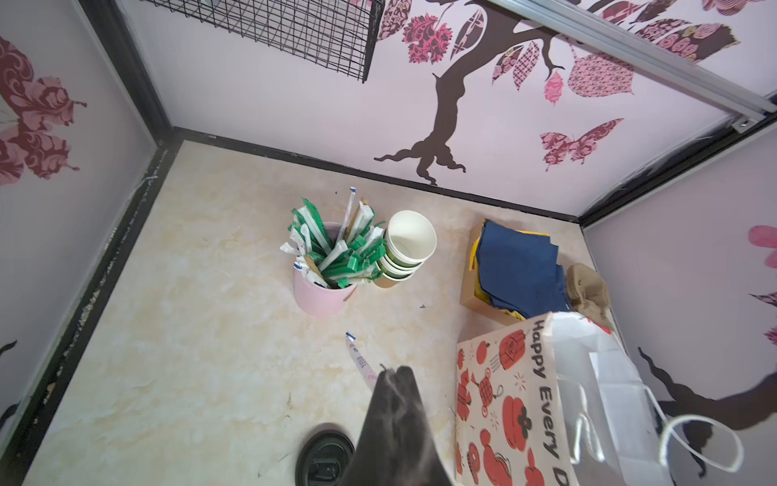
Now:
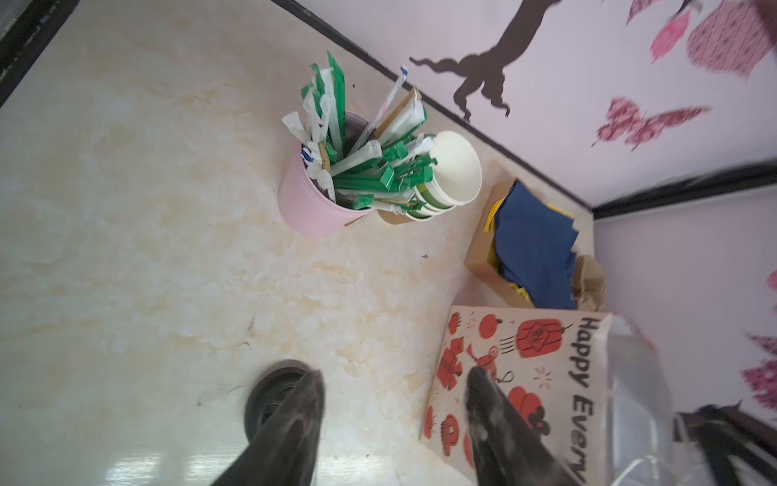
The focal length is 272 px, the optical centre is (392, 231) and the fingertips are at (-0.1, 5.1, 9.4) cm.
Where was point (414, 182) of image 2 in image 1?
[373, 259]
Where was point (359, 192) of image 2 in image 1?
[338, 277]
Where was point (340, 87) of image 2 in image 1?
[315, 213]
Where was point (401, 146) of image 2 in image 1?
[360, 238]
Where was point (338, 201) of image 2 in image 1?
[330, 285]
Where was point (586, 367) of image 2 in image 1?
[542, 361]
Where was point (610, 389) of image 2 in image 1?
[561, 373]
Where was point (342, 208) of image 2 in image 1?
[335, 290]
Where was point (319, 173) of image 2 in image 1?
[307, 274]
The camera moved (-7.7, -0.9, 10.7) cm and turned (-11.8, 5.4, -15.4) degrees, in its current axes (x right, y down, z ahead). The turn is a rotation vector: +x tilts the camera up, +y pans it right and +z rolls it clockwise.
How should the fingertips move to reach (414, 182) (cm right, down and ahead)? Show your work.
In image 1: (373, 259)
Lens distortion: small
With the camera's turn undone = (373, 259) rotated by (11.8, -5.4, 15.4) degrees = (348, 194)
Shift in x = 348 - 414 = -66 px
Pixels from centre = 348 - 392 = -44 px
Depth = (focal length * move right - pixels from centre * move ahead) / shift = (272 * (-7.7) - (-44) * 10.7) / (-66) = (-2094.4 - (-470.8)) / (-66) = -1623.6 / (-66) = 24.6 cm
Right of the camera: about 2.0 cm
Down from the camera: about -4.2 cm
Offset = (right, down, depth) - fingertips = (2.0, -4.2, 24.6) - (-0.1, 5.1, 9.4) = (2.1, -9.3, 15.2) cm
Would the fingertips close on that exact spot? no
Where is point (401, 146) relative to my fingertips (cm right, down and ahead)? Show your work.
In image 1: (360, 238)
Lens distortion: small
With the camera's turn undone = (360, 238) rotated by (11.8, -5.4, 15.4) degrees = (340, 169)
Shift in x = 340 - 401 = -61 px
Pixels from centre = 340 - 392 = -52 px
Depth = (focal length * move right - pixels from centre * move ahead) / shift = (272 * (-7.7) - (-52) * 10.7) / (-61) = (-2094.4 - (-556.4)) / (-61) = -1538 / (-61) = 25.2 cm
Right of the camera: about 0.8 cm
Down from the camera: about -7.3 cm
Offset = (right, down, depth) - fingertips = (0.8, -7.3, 25.2) - (-0.1, 5.1, 9.4) = (0.9, -12.4, 15.8) cm
Would the fingertips close on that exact spot? no
